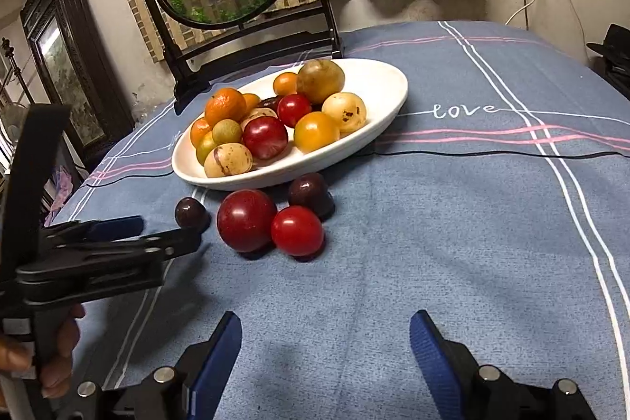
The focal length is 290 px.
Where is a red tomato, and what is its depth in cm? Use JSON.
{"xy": [297, 230], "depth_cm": 16.5}
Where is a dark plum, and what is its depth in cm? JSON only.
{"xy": [190, 213], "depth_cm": 21.6}
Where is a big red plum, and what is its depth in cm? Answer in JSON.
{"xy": [246, 220], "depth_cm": 17.2}
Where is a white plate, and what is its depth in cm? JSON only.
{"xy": [381, 89], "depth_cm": 27.6}
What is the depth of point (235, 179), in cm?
19.8
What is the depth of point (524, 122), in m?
0.199
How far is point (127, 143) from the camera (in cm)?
45.7
